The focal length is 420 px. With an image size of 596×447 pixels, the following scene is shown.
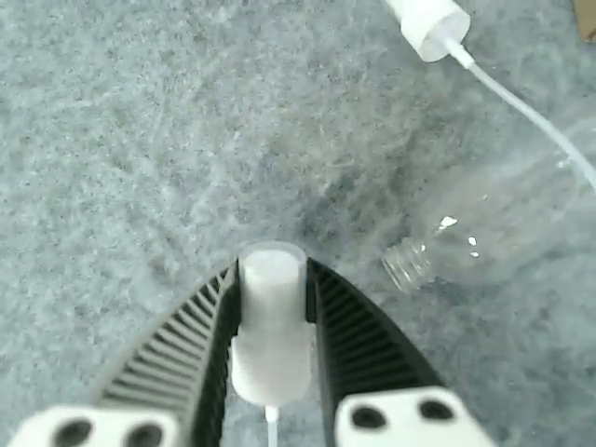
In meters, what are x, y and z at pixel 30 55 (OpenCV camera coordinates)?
(-0.127, -0.082, 0.199)

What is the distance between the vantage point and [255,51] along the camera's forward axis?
186 mm

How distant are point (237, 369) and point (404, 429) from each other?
0.252 ft

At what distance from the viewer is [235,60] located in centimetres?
18.7

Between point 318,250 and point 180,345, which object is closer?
point 180,345

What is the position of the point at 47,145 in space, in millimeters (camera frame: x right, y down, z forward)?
(-114, -37, 192)

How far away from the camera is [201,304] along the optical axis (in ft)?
0.367

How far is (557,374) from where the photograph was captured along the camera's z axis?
15.9 cm

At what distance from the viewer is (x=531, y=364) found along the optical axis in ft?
0.528

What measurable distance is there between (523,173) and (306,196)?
0.087m

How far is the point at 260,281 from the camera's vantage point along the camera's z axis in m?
0.123

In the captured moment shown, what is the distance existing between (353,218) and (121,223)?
10.1 centimetres

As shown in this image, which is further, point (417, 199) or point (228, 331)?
point (417, 199)

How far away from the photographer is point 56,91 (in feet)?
0.640

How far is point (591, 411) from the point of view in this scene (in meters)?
0.157

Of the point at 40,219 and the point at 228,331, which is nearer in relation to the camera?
the point at 228,331

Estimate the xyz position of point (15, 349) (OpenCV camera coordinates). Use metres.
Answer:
(-0.124, 0.054, 0.184)

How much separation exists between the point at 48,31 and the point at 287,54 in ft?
0.381

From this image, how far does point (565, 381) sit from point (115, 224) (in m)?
0.193

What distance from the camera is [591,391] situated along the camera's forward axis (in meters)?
0.158

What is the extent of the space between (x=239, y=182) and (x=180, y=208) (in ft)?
0.093
